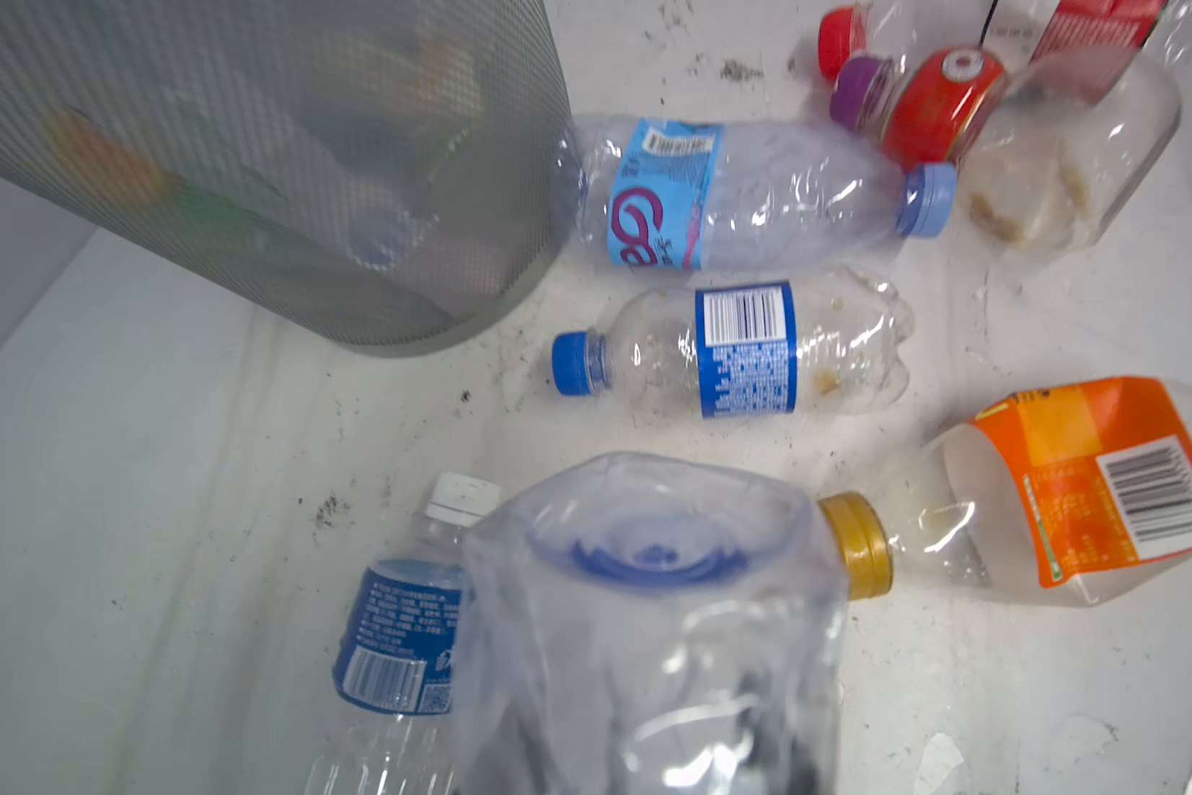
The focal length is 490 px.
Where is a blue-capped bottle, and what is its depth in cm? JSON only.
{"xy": [761, 193], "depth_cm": 23.2}
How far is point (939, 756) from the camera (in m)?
0.21
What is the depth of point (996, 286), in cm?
25.2
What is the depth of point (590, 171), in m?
0.26
